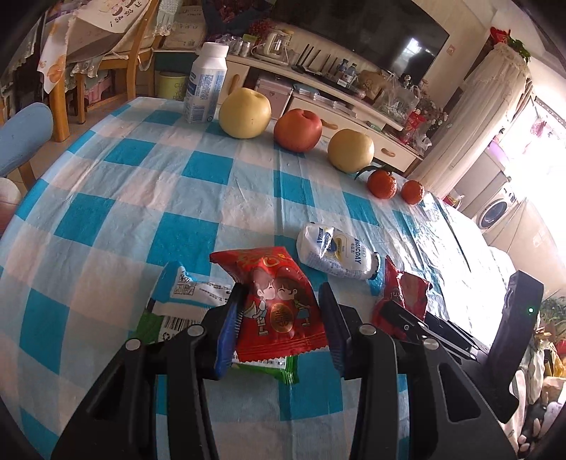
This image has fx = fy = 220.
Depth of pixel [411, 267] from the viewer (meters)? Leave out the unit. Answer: 0.278
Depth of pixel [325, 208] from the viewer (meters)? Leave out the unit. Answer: 0.279
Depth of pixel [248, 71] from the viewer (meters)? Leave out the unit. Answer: 0.998
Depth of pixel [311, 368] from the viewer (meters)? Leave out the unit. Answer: 0.149
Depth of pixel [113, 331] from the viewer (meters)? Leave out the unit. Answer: 0.106
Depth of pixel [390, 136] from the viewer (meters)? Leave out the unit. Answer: 1.354
